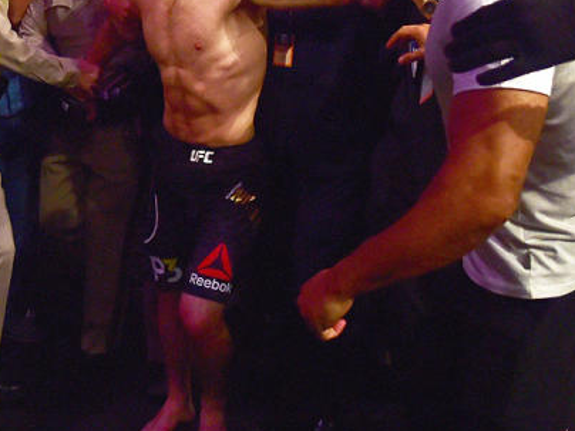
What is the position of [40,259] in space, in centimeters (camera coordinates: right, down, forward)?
(-109, 20, 398)

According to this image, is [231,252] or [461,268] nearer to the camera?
[461,268]

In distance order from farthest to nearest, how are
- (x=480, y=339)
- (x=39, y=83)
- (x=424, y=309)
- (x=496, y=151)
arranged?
(x=39, y=83)
(x=424, y=309)
(x=480, y=339)
(x=496, y=151)

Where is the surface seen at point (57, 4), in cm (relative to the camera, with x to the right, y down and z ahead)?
(-91, -83, 354)

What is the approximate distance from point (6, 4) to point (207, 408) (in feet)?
5.12

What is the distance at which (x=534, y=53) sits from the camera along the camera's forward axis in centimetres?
130

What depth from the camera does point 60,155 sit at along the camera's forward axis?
3.66 meters

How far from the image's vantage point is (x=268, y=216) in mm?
3682

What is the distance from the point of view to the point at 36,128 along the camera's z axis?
381 cm

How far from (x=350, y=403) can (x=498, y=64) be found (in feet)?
7.55

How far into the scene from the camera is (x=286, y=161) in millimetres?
3464

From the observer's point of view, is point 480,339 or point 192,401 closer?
point 480,339

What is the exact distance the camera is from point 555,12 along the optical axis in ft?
4.31

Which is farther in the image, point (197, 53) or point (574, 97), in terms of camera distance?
point (197, 53)

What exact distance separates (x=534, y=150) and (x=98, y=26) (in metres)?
2.31

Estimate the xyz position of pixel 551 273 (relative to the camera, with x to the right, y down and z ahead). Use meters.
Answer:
(0.47, 0.10, 1.75)

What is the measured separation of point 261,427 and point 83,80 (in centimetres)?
140

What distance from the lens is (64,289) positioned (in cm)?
397

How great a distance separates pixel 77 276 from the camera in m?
3.97

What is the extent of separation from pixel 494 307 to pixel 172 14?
5.70 ft

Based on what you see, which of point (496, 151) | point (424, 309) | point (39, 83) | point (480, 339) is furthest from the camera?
point (39, 83)

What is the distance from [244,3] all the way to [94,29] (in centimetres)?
78

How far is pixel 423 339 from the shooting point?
2.78 m
